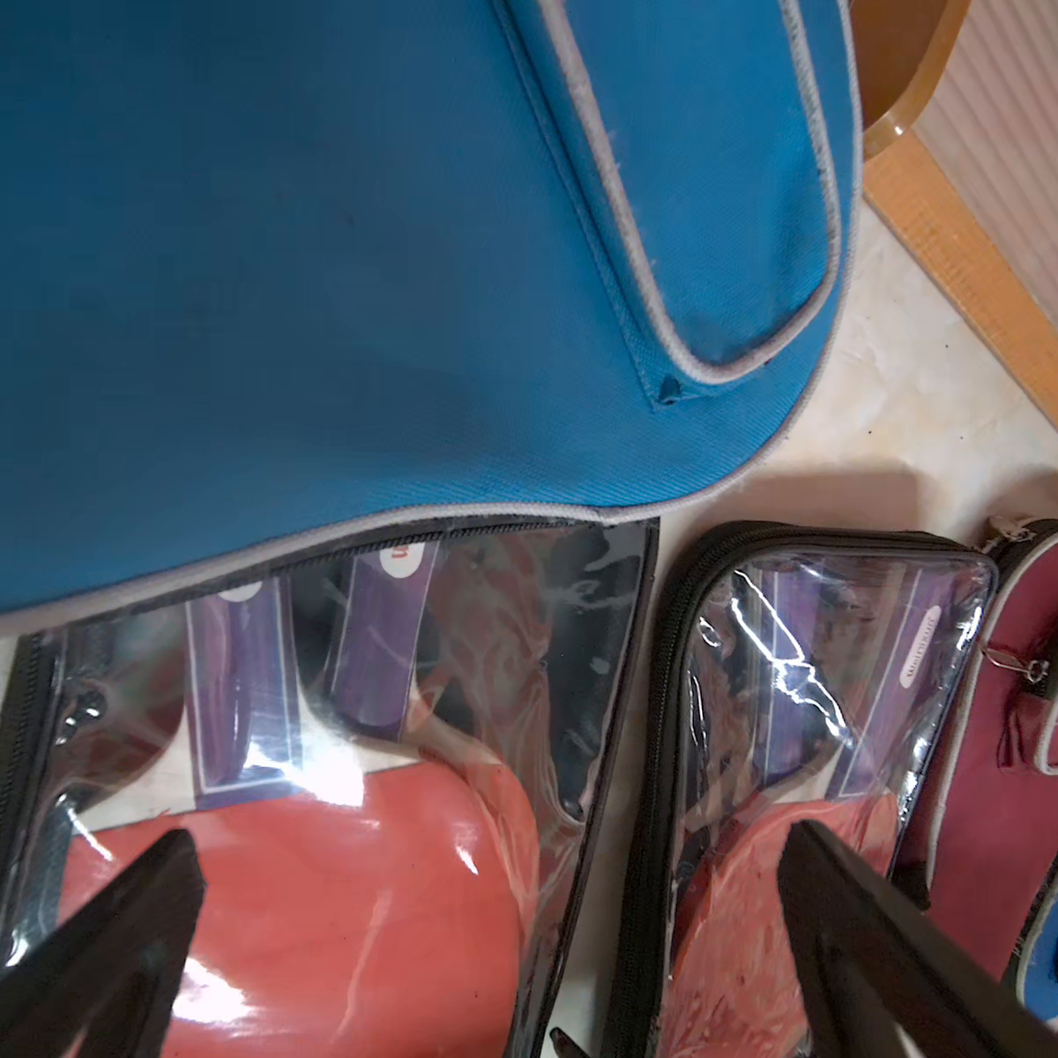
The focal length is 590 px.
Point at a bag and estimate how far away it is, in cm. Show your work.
Location: (361, 714)
Edge pixels: (1, 719), (596, 821)
Apparent size = √((596 - 1)² + (821 - 719)²) = 604 px
Physical size ≈ 17.8 cm
Distance from the camera = focal length × physical size / apparent size = 590 × 17.8 / 604 = 17.4 cm
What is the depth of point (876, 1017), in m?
0.08
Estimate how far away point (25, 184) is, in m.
0.09
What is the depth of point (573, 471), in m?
0.14
